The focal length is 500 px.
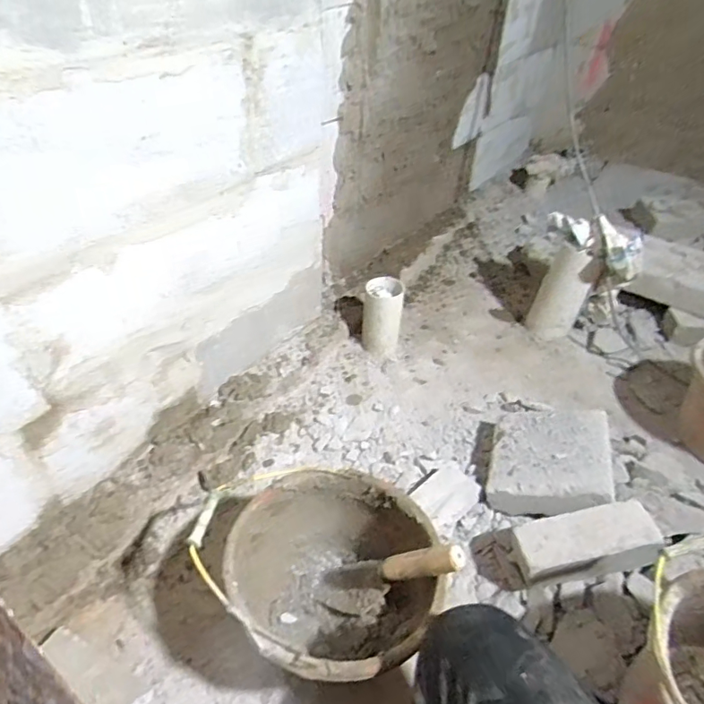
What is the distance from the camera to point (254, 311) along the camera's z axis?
3.304 ft

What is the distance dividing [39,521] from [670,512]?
3.364 ft

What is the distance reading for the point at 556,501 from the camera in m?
0.842

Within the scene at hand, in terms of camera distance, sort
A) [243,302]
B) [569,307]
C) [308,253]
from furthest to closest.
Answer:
[569,307], [308,253], [243,302]

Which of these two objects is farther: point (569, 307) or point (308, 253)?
point (569, 307)

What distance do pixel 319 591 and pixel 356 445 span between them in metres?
0.315

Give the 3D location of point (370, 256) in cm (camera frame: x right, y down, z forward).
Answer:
(5.5, -28.4, 149.6)

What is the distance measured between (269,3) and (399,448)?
0.799m

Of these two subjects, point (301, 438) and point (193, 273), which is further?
point (301, 438)

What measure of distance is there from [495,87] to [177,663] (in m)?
1.904

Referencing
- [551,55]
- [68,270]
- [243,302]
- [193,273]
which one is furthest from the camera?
[551,55]

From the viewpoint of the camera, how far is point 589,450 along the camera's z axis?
0.871m

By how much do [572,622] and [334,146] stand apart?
1.034 m

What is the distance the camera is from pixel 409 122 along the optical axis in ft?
4.481

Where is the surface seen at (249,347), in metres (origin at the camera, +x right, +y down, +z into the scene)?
(-0.212, -0.010, 1.040)

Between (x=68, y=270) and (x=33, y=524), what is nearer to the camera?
(x=68, y=270)

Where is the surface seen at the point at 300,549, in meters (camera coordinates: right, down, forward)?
(-0.085, 0.327, 0.831)

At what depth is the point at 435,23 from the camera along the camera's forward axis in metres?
1.308

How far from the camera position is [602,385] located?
1211 mm

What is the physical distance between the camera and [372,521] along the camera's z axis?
776 mm

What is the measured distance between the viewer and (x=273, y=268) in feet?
3.313

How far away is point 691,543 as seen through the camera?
0.600 m

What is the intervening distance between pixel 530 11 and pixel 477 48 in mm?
431
